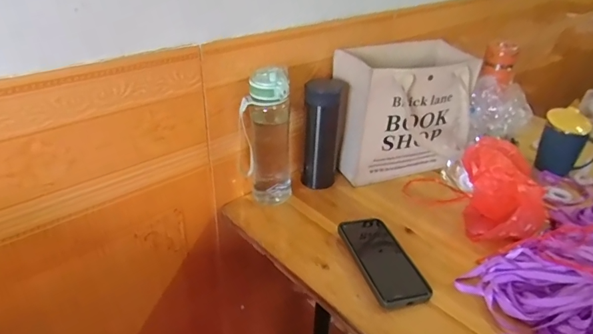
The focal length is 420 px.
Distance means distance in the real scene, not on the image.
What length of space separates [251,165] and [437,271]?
0.335 metres

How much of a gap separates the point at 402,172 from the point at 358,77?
0.230 metres

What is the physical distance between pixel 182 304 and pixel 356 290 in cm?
38.3

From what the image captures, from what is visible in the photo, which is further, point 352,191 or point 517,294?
point 352,191

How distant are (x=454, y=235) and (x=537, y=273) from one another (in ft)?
0.478

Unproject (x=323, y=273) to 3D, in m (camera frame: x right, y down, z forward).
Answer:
(0.039, 0.153, 0.592)

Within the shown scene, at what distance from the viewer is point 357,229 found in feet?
2.899

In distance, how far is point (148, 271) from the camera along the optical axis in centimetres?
66.6

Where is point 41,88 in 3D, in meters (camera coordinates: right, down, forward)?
(-0.284, -0.088, 0.467)

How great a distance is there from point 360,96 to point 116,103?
392mm

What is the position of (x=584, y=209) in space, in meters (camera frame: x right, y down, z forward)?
(0.447, 0.066, 0.642)

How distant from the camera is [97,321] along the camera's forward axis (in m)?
0.643

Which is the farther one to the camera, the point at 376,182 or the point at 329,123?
the point at 376,182

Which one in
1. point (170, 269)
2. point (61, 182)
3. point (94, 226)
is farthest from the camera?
point (170, 269)

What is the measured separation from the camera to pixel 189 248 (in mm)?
715

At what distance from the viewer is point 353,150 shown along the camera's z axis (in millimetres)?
773

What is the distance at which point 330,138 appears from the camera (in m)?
0.739

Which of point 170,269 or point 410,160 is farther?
point 410,160

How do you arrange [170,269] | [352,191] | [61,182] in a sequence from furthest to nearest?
[352,191], [170,269], [61,182]

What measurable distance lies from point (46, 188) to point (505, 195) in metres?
0.660

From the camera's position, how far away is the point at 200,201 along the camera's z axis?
2.254 ft

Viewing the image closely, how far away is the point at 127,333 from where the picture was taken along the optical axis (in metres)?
0.681

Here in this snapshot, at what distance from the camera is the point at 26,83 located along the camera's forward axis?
456mm
